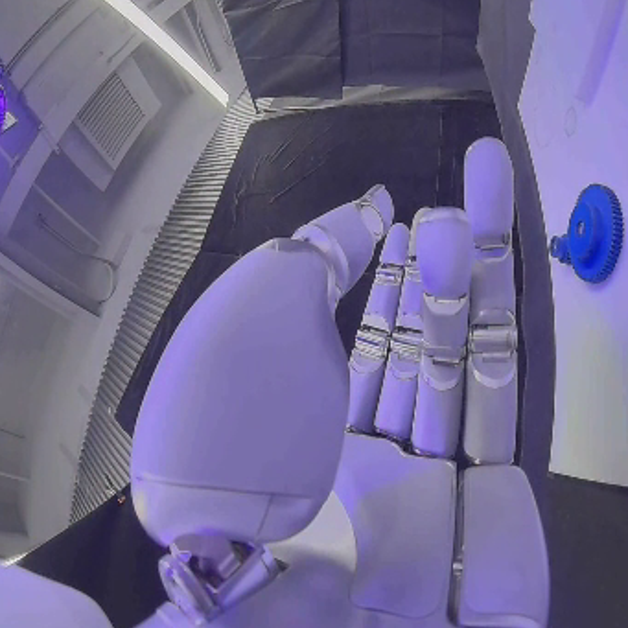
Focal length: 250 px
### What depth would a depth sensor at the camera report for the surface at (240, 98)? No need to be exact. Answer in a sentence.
I'd estimate 161 cm.

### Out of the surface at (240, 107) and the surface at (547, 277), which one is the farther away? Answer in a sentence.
The surface at (240, 107) is further.

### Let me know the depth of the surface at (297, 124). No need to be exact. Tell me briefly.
118 cm from the camera.

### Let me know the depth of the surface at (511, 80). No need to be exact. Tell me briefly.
Around 24 cm.

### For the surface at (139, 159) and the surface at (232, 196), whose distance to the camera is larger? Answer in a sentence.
The surface at (139, 159) is farther.

